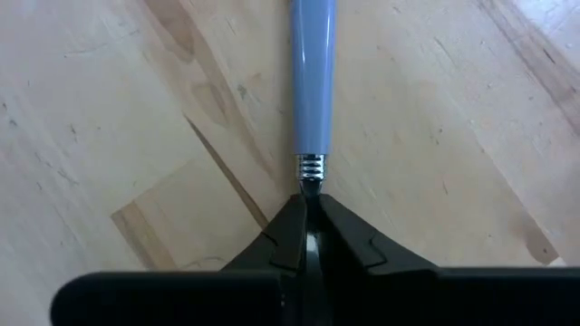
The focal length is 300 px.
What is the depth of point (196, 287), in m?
0.035
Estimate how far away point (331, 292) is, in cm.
9.3
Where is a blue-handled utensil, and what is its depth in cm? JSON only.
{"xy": [312, 81], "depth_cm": 10.2}
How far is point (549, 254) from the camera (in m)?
0.111
